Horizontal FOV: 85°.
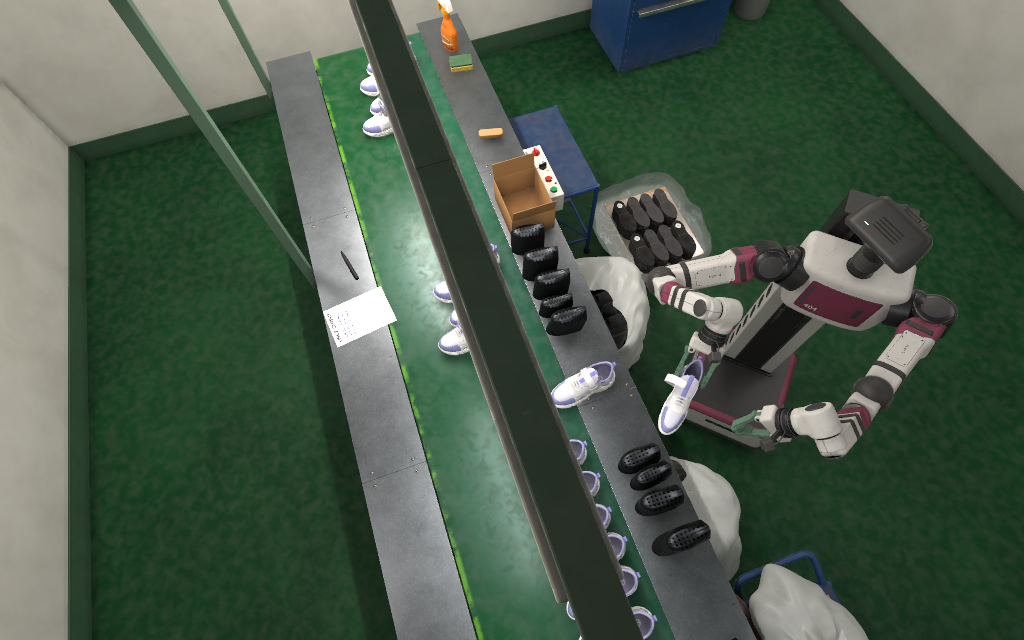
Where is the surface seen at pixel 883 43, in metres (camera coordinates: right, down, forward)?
(2.221, -1.653, 3.346)

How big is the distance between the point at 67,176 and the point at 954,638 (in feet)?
15.34

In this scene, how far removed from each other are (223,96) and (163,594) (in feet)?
8.56

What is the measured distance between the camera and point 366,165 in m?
2.17

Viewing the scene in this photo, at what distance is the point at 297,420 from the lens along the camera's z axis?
8.406 ft

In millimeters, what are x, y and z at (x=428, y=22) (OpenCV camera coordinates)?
(-376, -1341, 2523)

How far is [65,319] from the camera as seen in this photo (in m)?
2.67

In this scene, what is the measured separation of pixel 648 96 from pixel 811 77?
1.01 meters

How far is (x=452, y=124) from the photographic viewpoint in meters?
2.26

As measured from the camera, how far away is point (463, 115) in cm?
226.7

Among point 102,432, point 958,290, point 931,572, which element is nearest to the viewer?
point 931,572

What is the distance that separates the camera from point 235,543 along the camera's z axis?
7.668ft

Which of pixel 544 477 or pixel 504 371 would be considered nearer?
pixel 544 477

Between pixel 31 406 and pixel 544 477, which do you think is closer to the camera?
pixel 544 477

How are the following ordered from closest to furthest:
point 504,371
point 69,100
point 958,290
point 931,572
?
point 504,371, point 931,572, point 958,290, point 69,100

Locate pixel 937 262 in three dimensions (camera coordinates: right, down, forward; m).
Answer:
(2.149, -0.290, 2.827)

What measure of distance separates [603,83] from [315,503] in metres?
2.85

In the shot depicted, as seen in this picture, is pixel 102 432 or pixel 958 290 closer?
pixel 102 432

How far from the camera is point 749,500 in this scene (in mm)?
2353

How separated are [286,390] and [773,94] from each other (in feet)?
10.53

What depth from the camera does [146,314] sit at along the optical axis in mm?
2827

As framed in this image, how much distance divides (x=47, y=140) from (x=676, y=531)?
11.937 feet

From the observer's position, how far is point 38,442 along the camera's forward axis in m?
2.26
